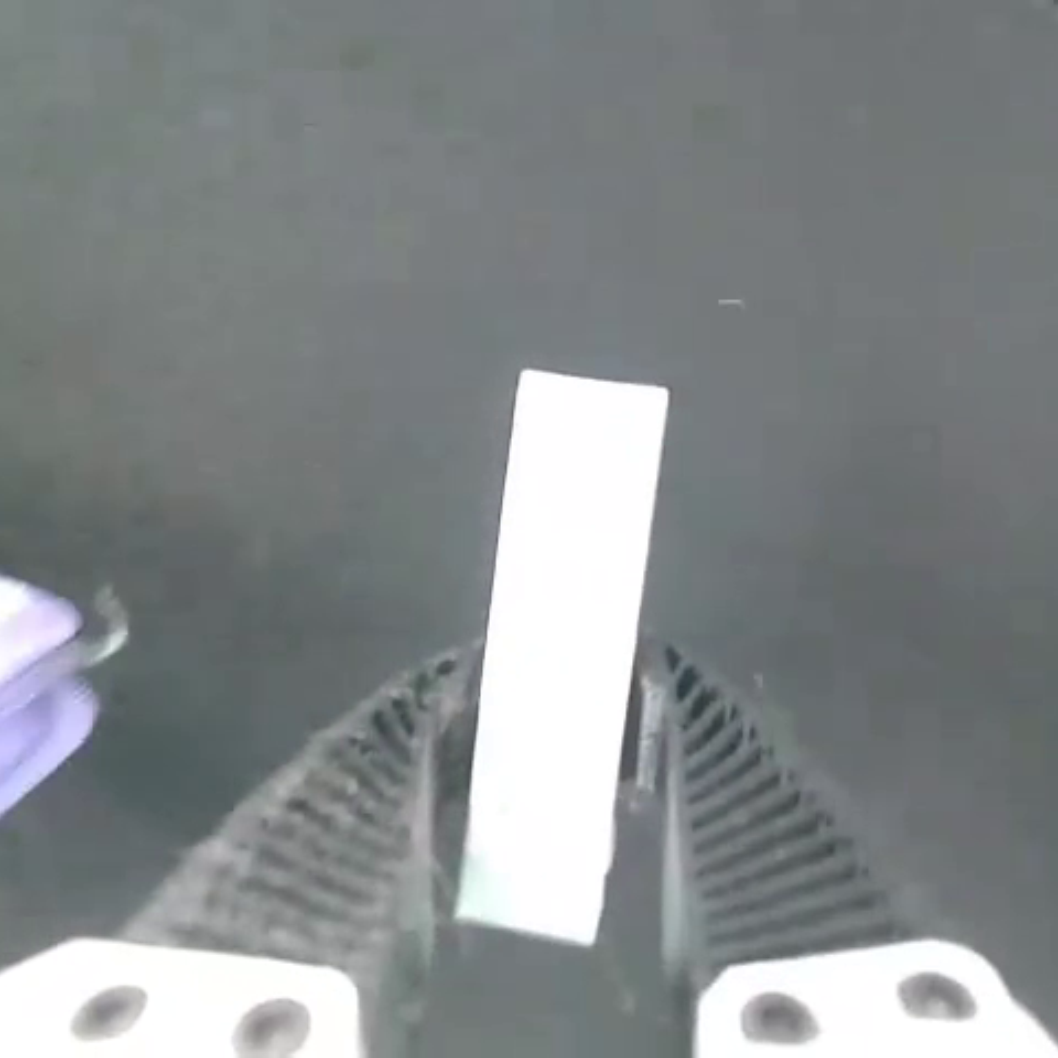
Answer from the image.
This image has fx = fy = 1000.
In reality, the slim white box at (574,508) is 18 mm wide.
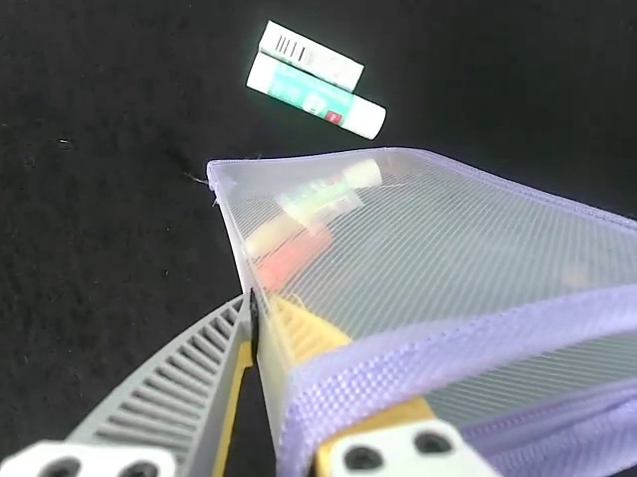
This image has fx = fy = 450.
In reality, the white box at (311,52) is 19 mm wide.
